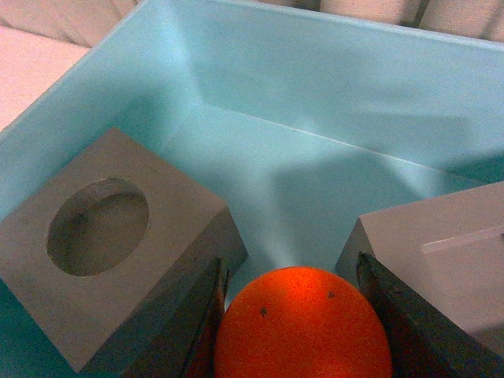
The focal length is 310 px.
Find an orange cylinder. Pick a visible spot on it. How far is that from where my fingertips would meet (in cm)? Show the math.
Where the fingertips would meet: pixel (277, 263), depth ~ 10.0 cm
Orange cylinder: pixel (304, 326), depth ~ 7.6 cm
Ahead = object depth - fingertip depth = 7.6 - 10.0 = -2.4 cm
Right of the fingertips ~ 0.5 cm
Down from the fingertips ~ 1.0 cm
Straight-line distance = sqrt(ahead**2 + right**2 + down**2) = sqrt((-2.4)**2 + 0.5**2 + 1.0**2) = 2.6 cm
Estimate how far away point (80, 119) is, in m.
0.193
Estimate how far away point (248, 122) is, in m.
0.280
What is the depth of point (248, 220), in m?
0.233
